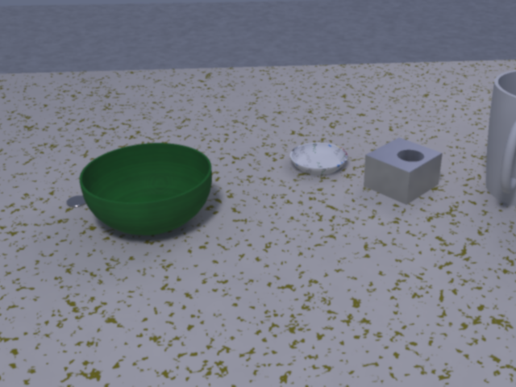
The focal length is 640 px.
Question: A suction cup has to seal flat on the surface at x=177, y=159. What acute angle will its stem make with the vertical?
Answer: About 81 deg.

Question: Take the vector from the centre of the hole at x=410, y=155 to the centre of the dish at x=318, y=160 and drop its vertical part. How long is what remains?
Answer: About 10.9 cm.

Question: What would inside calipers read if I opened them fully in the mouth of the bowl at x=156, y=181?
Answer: About 11.9 cm.

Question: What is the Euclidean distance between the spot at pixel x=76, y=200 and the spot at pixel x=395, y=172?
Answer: About 33.2 cm.

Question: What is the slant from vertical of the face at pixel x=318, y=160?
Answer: About 90 deg.

